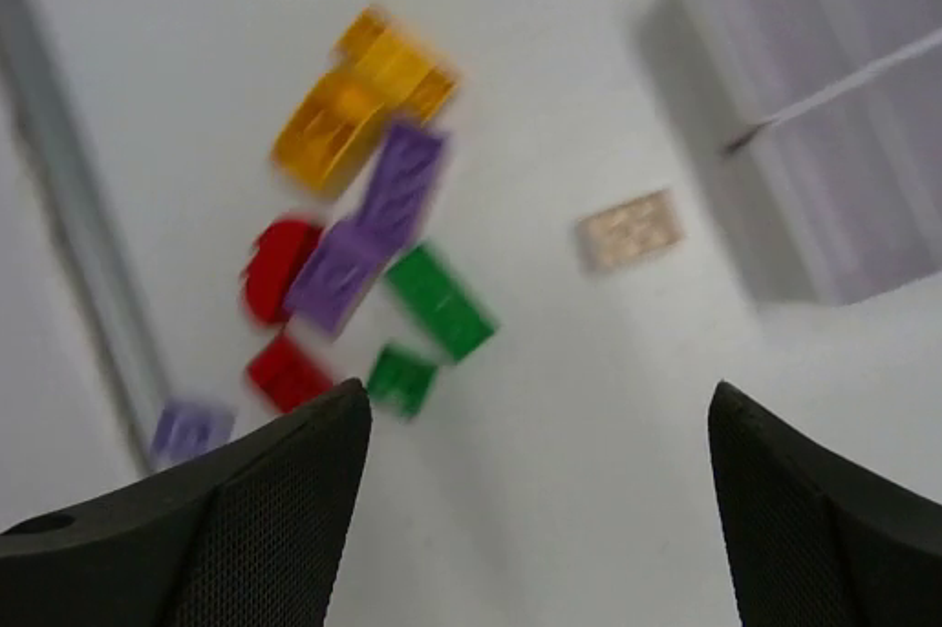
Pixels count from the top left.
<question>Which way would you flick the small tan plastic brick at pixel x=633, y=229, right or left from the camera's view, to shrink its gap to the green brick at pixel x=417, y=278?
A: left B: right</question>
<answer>A</answer>
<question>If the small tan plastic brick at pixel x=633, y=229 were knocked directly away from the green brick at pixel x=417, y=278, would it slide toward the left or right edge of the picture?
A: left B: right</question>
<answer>B</answer>
